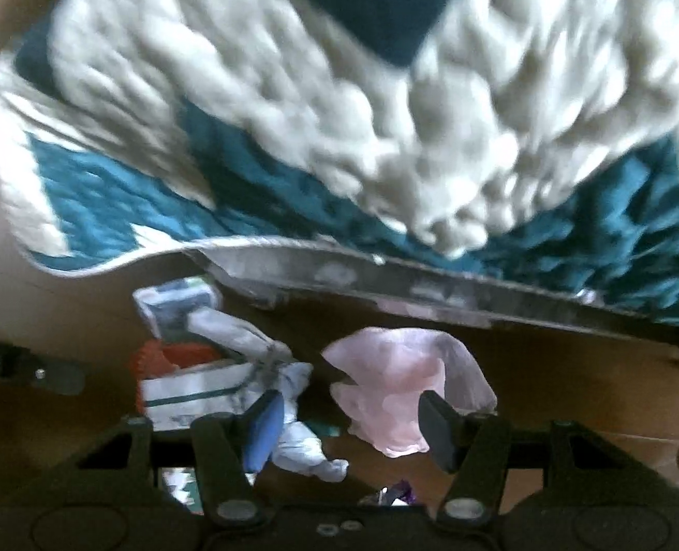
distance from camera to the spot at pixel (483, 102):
8.4 cm
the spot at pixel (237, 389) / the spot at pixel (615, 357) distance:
39.0 cm
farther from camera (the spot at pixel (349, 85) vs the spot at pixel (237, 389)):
the spot at pixel (237, 389)
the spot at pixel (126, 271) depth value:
56.5 cm
